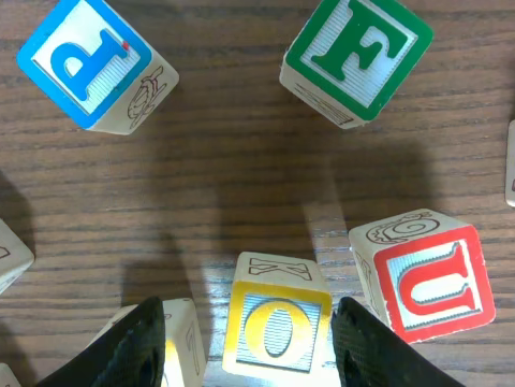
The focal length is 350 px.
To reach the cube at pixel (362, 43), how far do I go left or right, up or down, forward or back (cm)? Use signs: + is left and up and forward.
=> -3.2, 6.7, 2.9
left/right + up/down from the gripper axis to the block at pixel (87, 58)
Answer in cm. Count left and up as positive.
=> 4.3, 6.4
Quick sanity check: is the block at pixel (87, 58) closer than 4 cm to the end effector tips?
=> No.
